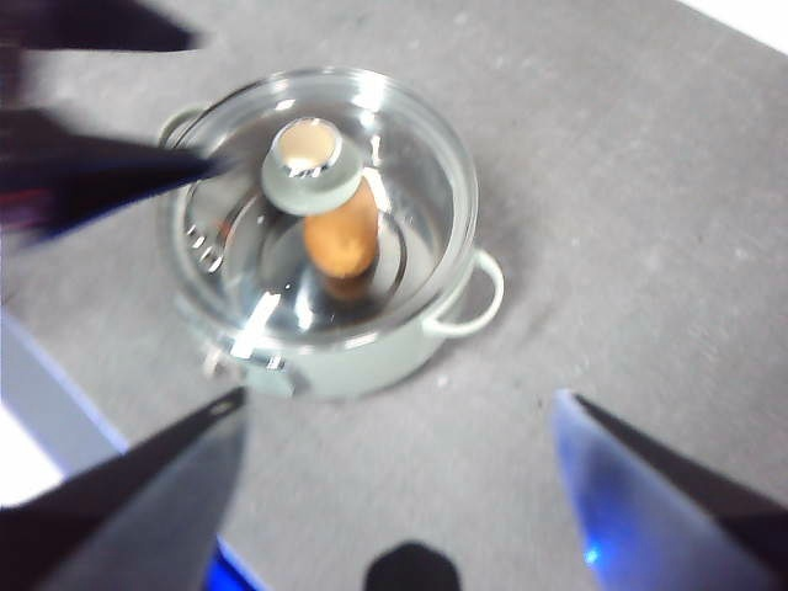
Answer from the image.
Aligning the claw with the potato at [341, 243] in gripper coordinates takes 0.049 meters left and 0.050 meters down.
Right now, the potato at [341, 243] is 0.319 meters from the gripper tips.
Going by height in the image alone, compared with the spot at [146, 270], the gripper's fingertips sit lower.
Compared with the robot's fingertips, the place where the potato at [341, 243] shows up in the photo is higher.
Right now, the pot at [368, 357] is 0.264 meters from the gripper tips.
